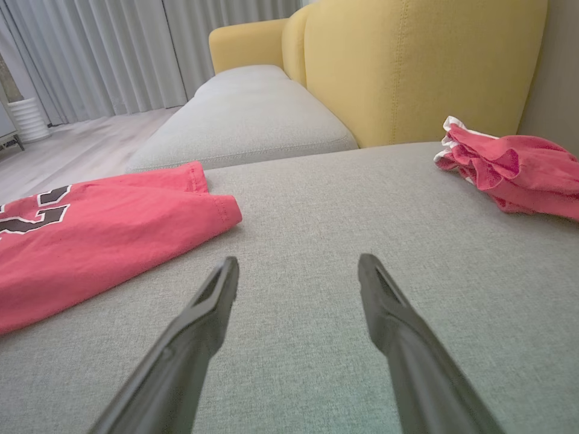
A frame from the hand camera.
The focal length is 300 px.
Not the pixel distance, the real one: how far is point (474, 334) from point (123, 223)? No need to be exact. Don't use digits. Two hundred seventy-five millimetres
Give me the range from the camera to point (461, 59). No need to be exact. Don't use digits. Five hundred forty-six millimetres
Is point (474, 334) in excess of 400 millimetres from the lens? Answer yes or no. No
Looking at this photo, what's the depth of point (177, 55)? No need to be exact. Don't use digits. Three thousand four hundred nineteen millimetres
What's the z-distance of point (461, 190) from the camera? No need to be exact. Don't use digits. Three hundred twenty millimetres
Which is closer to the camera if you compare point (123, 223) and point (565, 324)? Point (565, 324)
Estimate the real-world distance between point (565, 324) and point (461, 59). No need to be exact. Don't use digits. Five hundred twenty-eight millimetres
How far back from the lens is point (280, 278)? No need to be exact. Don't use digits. Two hundred twenty-seven millimetres
